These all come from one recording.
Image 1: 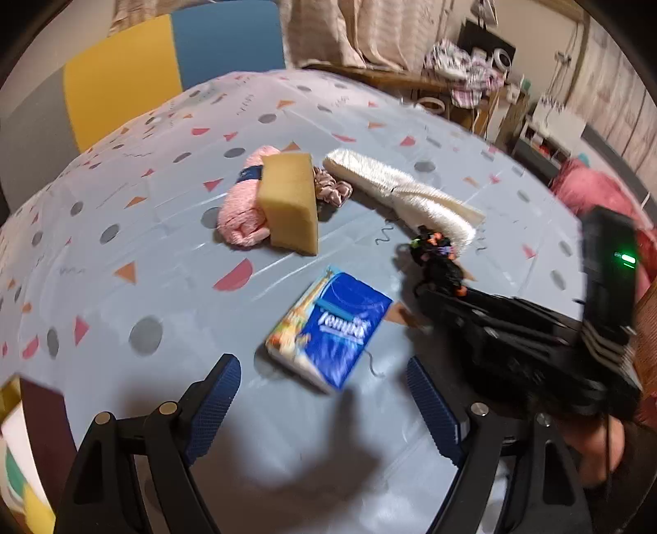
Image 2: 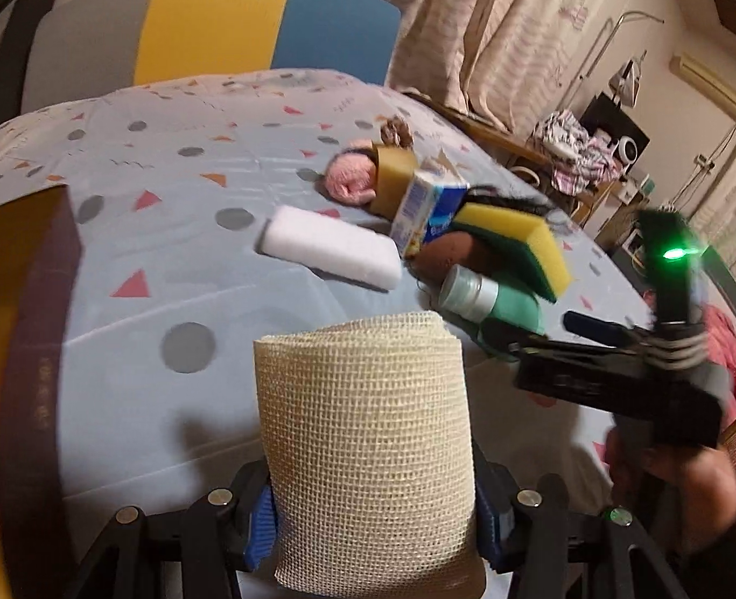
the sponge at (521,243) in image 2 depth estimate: 21.7 centimeters
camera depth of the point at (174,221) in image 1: 22.8 centimeters
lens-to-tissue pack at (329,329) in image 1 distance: 15.2 centimeters
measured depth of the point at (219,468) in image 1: 11.6 centimeters
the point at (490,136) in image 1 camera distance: 153.9 centimeters
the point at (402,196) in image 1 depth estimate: 22.9 centimeters
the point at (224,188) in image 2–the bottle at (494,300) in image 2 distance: 24.6 centimeters
